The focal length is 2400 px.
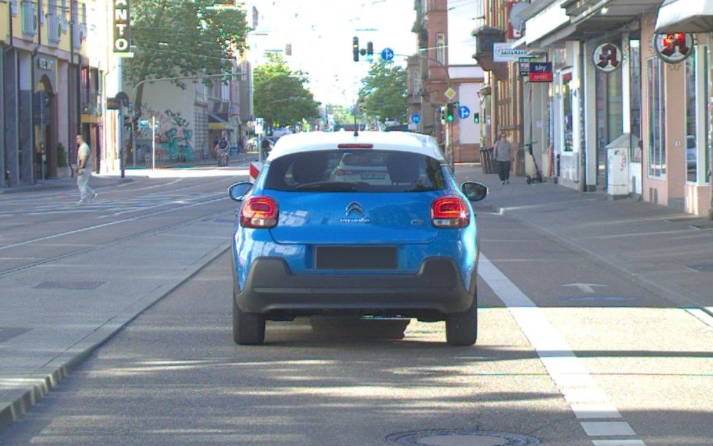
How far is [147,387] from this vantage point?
47.9 ft

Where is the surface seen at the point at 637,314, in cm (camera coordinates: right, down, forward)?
(229, 74, 1945)

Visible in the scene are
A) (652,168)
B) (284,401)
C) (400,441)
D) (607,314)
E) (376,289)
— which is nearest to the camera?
(400,441)

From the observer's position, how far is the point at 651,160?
159ft

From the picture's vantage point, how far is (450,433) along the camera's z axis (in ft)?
41.3

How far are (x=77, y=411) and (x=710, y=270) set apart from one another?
1302 centimetres

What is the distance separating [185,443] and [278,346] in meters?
4.16

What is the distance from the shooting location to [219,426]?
12.7 meters

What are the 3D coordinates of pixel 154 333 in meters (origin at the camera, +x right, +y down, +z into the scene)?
(-1.52, 0.83, 18.12)

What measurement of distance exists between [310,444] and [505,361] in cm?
415

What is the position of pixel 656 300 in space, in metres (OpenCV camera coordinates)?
(2.69, 0.69, 21.42)

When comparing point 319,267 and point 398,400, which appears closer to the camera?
point 398,400

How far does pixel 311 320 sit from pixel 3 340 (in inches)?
93.3

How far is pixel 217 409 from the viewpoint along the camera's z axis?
13434 mm

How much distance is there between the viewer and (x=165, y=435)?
41.1ft

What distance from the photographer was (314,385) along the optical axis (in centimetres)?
1462

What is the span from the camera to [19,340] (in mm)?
16994

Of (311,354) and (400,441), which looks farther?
(311,354)

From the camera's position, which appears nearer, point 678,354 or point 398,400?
point 398,400

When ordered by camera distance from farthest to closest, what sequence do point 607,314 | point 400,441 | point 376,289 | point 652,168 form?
1. point 652,168
2. point 607,314
3. point 376,289
4. point 400,441

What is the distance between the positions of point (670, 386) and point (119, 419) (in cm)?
356

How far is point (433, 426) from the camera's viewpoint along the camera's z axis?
12.8 meters

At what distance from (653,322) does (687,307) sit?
1.48 metres
